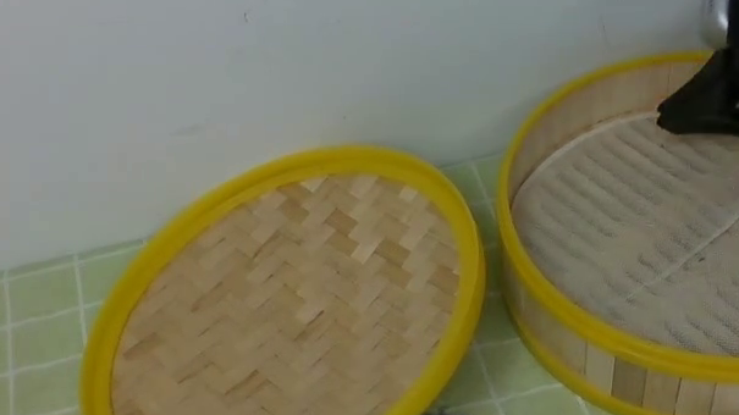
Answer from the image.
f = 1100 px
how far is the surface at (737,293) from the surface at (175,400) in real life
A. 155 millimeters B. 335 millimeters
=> B
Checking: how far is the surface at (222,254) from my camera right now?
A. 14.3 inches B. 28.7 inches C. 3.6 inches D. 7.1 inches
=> B
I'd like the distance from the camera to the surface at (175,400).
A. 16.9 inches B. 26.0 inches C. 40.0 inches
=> B
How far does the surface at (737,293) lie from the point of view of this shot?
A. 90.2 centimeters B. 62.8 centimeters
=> B
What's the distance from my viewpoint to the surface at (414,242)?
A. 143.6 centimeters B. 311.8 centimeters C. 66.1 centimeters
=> C
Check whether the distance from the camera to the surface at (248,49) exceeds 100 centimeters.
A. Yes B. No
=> B
